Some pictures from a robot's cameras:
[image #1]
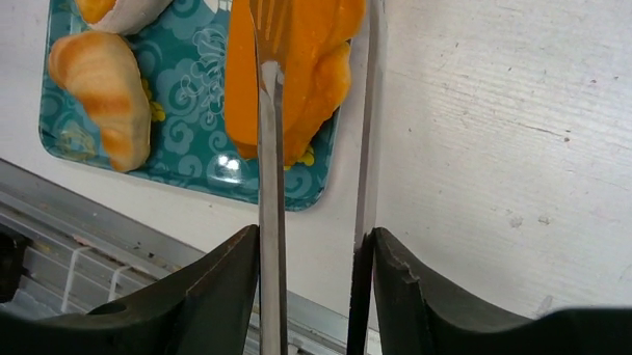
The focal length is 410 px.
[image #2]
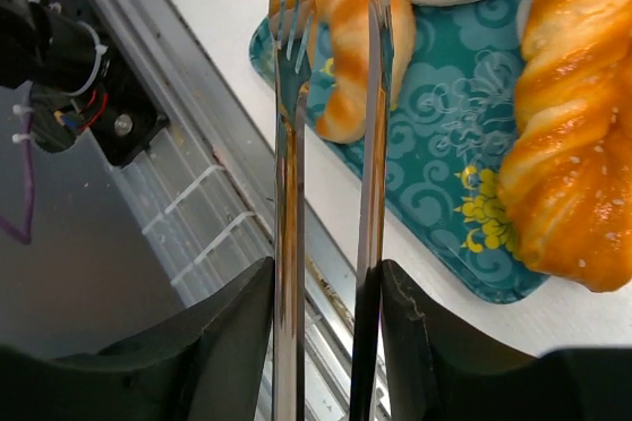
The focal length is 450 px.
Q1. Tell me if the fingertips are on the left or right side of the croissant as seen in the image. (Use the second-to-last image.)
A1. right

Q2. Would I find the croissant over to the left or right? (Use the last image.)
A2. right

